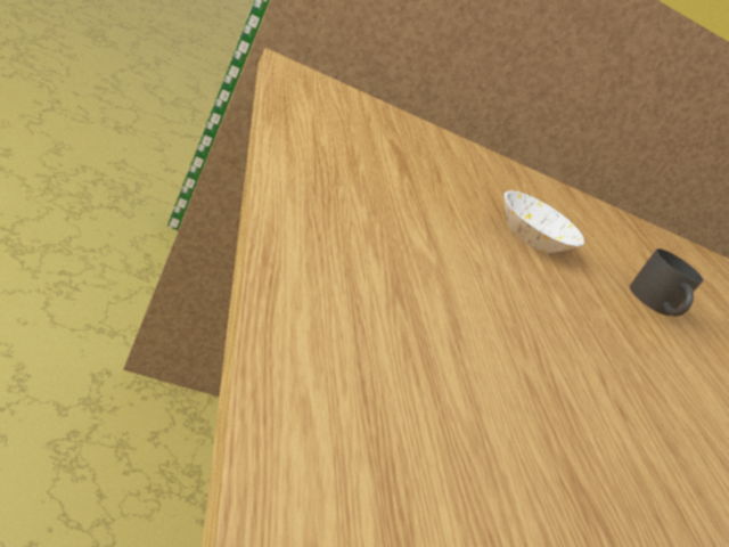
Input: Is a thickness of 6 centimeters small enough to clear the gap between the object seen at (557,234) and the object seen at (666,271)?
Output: yes
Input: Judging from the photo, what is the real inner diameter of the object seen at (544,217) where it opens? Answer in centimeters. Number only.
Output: 12
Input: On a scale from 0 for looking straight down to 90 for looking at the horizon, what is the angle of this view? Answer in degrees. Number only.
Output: 63
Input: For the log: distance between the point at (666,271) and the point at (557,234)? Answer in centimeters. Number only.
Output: 15
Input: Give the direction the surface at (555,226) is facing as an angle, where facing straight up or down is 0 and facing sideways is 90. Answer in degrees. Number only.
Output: 51
